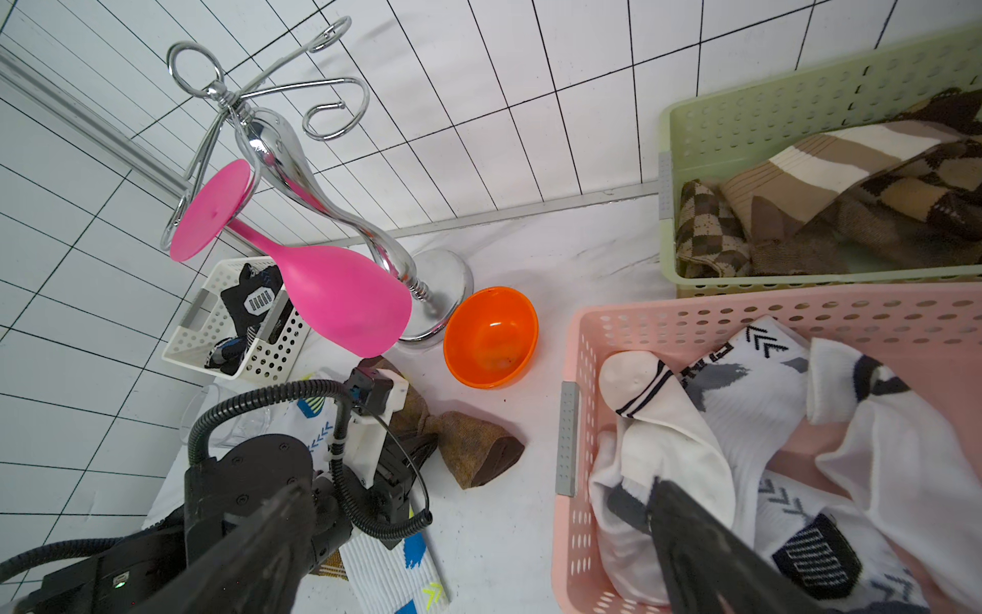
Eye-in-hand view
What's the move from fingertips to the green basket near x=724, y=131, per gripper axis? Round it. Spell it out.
twenty-seven centimetres to the right, eight centimetres up, thirty-five centimetres forward
